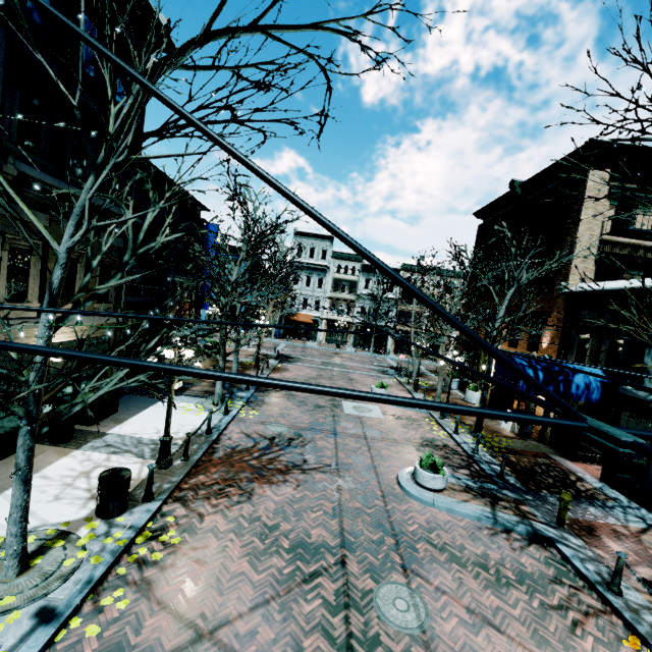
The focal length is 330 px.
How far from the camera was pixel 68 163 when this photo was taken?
9289 mm

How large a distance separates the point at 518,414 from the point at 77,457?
11.6 meters

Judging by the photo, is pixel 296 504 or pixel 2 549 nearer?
pixel 2 549

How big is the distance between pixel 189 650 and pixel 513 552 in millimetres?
7342

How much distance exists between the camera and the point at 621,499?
11188 mm

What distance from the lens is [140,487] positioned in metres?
8.19

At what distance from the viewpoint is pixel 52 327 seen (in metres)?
5.26

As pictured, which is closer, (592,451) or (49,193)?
(49,193)

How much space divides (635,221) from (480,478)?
14.0m

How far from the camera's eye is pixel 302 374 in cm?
2395

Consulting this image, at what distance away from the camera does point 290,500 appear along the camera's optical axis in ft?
28.7

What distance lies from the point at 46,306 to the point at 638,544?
48.4 feet

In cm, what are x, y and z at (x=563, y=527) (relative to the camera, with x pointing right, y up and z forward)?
(661, -559, 906)

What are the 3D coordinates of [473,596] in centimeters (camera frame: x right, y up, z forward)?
(294, -540, 650)

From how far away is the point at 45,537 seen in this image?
6258mm

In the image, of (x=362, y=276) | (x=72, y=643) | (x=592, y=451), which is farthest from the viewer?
(x=362, y=276)

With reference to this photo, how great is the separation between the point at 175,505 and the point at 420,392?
18100 mm

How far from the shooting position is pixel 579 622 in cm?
624

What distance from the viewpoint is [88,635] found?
483cm

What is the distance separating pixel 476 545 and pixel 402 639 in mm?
3527

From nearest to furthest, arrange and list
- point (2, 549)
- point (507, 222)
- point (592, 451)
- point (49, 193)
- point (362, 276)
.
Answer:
1. point (2, 549)
2. point (49, 193)
3. point (592, 451)
4. point (507, 222)
5. point (362, 276)

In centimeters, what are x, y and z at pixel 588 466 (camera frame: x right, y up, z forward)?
(1114, -595, 1384)

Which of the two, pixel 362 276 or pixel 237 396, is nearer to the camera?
pixel 237 396
